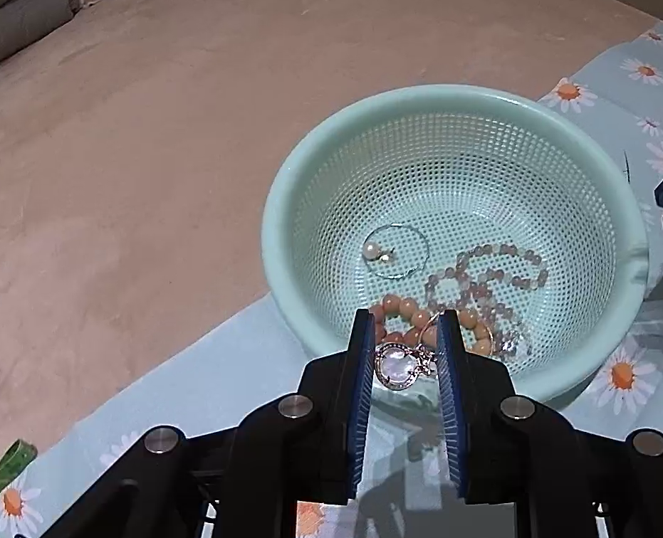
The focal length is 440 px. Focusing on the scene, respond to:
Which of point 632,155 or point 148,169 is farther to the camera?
point 148,169

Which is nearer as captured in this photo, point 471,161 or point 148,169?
point 471,161

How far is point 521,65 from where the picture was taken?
40.3 centimetres

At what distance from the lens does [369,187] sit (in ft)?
1.005

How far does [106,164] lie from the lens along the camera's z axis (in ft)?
1.328

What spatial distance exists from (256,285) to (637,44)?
22.54 inches

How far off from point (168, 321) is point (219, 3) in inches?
23.21

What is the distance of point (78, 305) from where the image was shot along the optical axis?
0.999 ft

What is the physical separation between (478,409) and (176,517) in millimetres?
59

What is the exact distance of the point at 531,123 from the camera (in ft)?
0.824

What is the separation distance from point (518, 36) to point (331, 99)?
0.254 meters

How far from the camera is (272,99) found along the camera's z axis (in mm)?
421

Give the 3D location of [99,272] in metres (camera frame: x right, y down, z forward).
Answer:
(-0.189, 0.008, 0.320)

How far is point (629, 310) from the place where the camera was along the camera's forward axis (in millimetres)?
172

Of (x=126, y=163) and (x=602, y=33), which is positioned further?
(x=602, y=33)

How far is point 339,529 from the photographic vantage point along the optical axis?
8.09 inches

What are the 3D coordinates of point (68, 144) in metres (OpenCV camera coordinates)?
(-0.322, -0.134, 0.443)

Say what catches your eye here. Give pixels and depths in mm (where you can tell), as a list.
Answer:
- round crystal pendant [399, 366]
- mint green basket [575, 151]: 233 mm
- pearl ring [373, 251]
